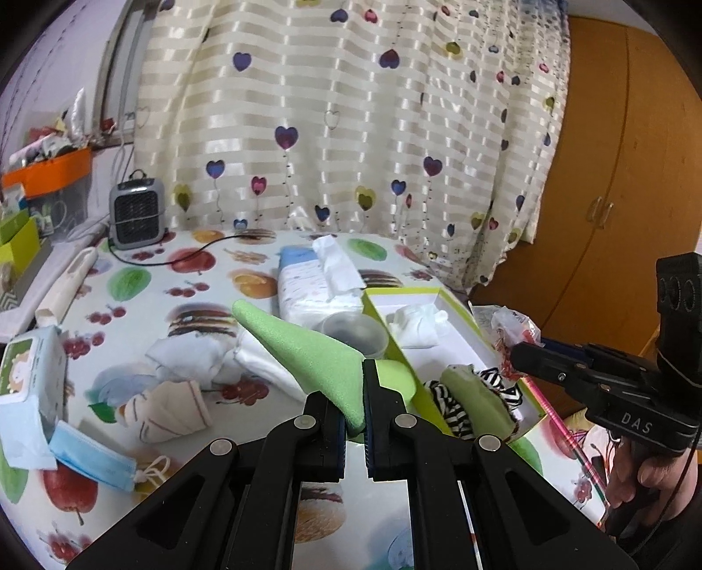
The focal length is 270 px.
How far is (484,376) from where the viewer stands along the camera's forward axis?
0.307 meters

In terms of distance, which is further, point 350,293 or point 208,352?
point 350,293

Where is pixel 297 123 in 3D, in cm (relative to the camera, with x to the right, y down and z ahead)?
(-13.2, -44.1, 57.1)

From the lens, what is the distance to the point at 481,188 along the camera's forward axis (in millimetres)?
855

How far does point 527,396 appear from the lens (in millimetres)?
283

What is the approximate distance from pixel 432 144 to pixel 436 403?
76.8 centimetres

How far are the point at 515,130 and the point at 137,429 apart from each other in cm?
119.0

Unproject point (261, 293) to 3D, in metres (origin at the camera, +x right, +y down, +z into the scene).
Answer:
(-0.132, -0.006, 0.388)

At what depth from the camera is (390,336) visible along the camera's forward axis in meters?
0.321

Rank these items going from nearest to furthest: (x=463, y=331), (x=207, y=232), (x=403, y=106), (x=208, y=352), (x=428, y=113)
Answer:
(x=208, y=352), (x=463, y=331), (x=207, y=232), (x=403, y=106), (x=428, y=113)

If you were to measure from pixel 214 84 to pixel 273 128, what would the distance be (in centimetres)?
19.9

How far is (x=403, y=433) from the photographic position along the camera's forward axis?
7.2cm

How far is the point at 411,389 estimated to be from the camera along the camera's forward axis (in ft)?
0.739

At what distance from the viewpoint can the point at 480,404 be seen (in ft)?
0.811

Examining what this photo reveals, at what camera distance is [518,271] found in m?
0.968

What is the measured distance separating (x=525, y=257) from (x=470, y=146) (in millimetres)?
503

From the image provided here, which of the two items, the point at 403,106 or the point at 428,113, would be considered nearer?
the point at 403,106

